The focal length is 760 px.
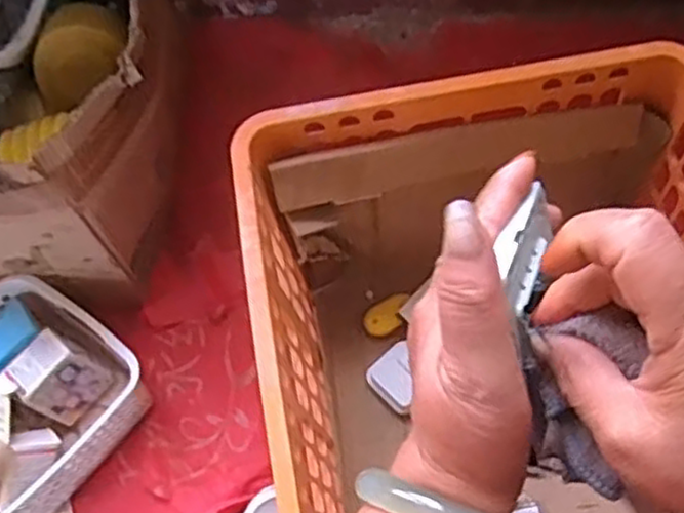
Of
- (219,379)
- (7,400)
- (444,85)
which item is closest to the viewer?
(444,85)

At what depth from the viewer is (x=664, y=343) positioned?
22.1 cm

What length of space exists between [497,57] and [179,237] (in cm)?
48.1

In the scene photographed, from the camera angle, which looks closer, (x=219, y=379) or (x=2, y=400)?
(x=2, y=400)

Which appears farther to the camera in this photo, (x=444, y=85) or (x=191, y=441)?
(x=191, y=441)

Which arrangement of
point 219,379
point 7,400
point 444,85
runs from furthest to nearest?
point 219,379 → point 7,400 → point 444,85

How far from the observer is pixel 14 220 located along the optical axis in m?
0.747

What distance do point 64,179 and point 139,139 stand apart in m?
0.106

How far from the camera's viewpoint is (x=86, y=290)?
0.876 meters

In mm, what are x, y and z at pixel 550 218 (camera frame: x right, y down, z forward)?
(94, -17, 334)

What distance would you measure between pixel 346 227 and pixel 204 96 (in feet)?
0.816

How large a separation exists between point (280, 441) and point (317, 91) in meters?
0.546

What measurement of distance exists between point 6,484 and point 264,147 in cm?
41.7

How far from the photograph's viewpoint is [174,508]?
0.797 meters

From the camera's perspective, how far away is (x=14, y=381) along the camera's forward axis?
781 millimetres

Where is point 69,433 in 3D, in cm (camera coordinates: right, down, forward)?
(-28.0, 18.7, 82.3)

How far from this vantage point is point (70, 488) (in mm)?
781

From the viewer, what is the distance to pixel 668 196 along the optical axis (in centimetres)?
71.3

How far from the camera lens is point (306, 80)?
0.966 metres

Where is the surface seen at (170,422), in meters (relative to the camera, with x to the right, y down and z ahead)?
(-0.181, 0.181, 0.839)

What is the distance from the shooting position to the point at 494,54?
1.032 m

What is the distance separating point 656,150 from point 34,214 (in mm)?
573

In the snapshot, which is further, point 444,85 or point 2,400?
point 2,400
